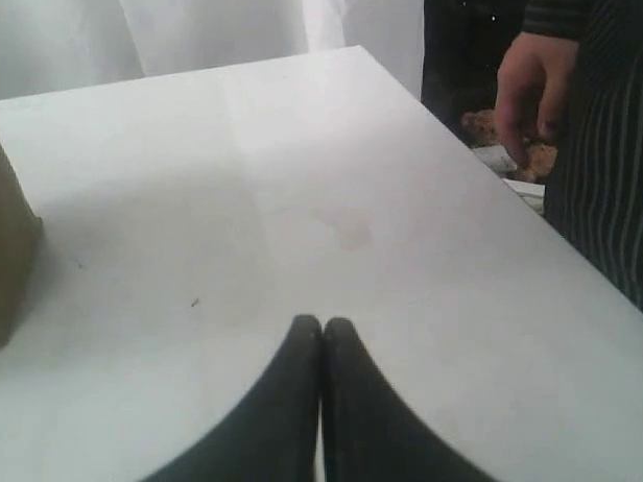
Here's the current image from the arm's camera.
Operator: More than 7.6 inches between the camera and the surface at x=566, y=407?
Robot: Yes
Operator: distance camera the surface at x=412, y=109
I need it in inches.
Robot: About 21.7 inches
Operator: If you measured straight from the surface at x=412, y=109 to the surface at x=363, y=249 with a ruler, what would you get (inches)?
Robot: About 9.4 inches
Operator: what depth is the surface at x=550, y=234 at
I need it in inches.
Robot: About 14.8 inches
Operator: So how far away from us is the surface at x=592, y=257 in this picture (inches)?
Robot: About 13.8 inches
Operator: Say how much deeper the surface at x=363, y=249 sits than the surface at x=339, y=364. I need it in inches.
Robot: About 11.1 inches
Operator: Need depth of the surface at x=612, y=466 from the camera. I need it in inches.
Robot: About 9.7 inches
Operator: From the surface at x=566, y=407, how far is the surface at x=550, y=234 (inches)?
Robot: About 5.7 inches
